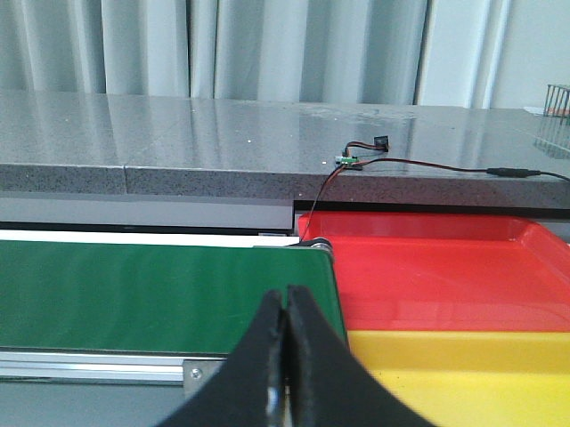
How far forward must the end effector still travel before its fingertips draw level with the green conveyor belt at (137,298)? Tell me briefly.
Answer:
Roughly 7.7in ahead of the tips.
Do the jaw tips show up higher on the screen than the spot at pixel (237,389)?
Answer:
Yes.
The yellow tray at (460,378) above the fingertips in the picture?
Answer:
No.
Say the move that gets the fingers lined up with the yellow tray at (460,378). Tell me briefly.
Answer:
Just 5.6in right and 7.6in down.
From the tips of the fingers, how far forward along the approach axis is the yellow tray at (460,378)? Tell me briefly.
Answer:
Estimated 7.6in.
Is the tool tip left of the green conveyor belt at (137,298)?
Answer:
no
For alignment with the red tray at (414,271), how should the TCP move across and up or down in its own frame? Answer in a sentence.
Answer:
Move 6.0in right and 7.5in down.
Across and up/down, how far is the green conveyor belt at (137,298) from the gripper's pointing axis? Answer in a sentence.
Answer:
Shift 4.6in left and 4.7in down.
